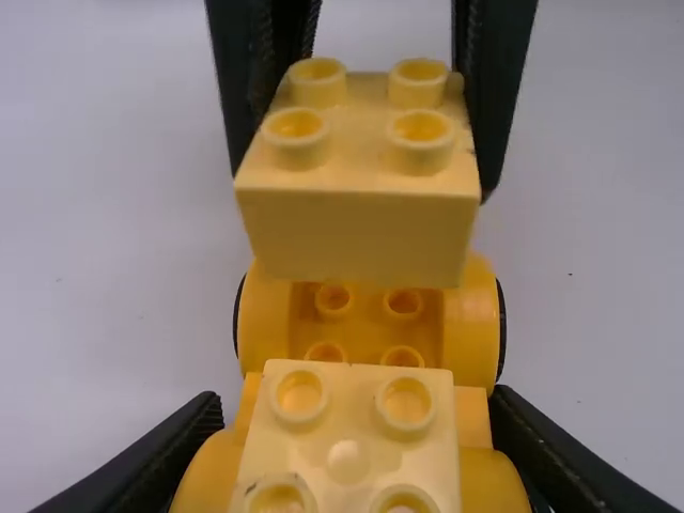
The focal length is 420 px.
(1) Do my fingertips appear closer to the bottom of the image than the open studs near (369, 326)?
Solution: Yep.
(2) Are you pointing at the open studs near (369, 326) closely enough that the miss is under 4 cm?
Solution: Yep.
